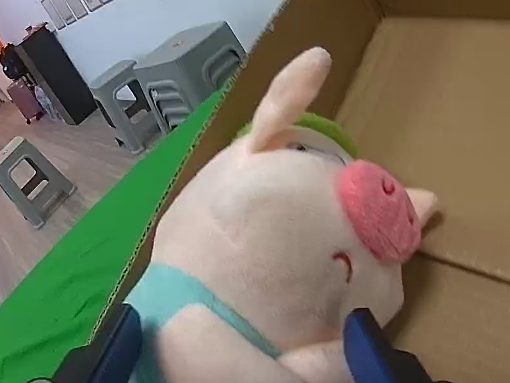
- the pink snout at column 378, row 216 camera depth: 12.5 cm.
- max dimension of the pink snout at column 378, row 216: 3.9 cm.
